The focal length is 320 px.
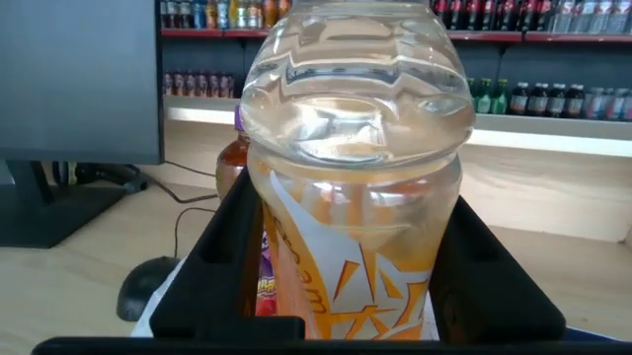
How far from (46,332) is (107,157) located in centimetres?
24.2

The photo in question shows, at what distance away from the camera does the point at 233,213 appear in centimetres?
9.6

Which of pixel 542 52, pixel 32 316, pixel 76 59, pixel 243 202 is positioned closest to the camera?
pixel 243 202

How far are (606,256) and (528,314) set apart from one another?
0.534m

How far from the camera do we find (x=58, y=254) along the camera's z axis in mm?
443

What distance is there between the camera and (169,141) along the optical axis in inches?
23.80

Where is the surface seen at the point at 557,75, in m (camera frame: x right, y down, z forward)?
(1.277, -0.532, 1.719)

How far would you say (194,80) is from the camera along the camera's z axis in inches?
72.59

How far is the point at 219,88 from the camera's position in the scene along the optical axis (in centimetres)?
187.1

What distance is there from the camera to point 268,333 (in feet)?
0.197

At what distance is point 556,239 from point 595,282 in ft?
0.338

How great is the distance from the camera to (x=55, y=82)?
46.4 cm

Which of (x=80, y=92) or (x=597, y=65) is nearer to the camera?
(x=80, y=92)

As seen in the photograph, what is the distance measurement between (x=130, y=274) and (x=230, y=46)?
70.28 inches

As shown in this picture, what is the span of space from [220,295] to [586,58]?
7.245 feet

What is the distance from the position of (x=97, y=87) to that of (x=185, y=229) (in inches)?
9.54

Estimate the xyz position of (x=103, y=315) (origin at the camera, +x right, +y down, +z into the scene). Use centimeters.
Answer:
(-22.6, 14.8, 34.2)

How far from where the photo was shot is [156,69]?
17.73 inches

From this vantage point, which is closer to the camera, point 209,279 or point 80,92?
point 209,279

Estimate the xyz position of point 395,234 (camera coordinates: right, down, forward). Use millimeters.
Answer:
(20, 15, 83)

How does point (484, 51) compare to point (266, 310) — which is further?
point (484, 51)

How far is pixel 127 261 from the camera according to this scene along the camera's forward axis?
0.433 metres

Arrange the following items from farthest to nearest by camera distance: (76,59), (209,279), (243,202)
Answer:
1. (76,59)
2. (243,202)
3. (209,279)
